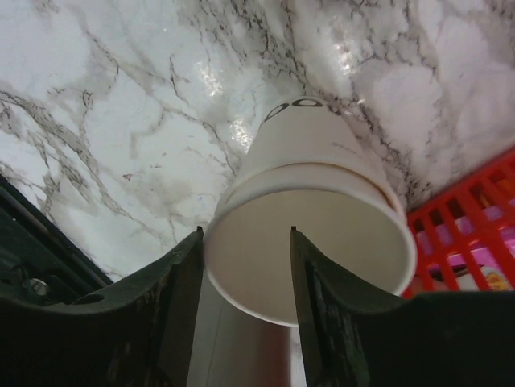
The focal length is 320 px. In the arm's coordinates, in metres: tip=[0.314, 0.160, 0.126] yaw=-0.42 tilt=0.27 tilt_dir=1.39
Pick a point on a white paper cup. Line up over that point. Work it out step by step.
White paper cup: pixel (306, 176)
Where the gripper would land: (260, 137)
Offset right in the picture ≈ 0.024 m
Offset up in the picture ≈ 0.042 m, after correcting for the viewing angle (in raw pixels, the point is below the landing spot)
Picture right, in the arm's axes = (cos(yaw), sin(yaw)) = (cos(-0.42), sin(-0.42)) = (0.913, -0.408)
Picture up, in the arm's axes = (-sin(yaw), cos(yaw)) = (0.408, 0.913)
Move = offset right × picture right + offset up × picture up = 0.024 × (0.913, -0.408) + 0.042 × (0.408, 0.913) = (0.039, 0.029) m
Target = tip + move = (0.314, 0.160) + (0.039, 0.029) = (0.353, 0.189) m
Length of the move = √(0.039² + 0.029²) = 0.049 m
Lined up already (within 0.02 m)? 0.049 ≥ 0.02, so no
